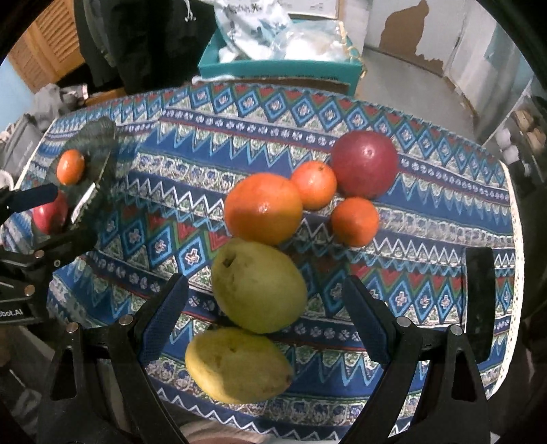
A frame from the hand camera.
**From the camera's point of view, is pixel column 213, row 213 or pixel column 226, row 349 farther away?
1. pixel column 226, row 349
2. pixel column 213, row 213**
2

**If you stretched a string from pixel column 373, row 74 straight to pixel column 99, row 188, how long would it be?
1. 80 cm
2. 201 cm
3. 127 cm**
3

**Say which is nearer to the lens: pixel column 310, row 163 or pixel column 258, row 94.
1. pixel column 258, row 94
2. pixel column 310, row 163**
2

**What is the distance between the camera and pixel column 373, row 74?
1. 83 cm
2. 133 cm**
1

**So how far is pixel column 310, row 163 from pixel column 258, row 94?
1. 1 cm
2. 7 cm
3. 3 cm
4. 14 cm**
4

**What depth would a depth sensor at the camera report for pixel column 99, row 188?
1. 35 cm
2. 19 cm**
2

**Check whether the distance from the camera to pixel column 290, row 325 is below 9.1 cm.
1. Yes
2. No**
2

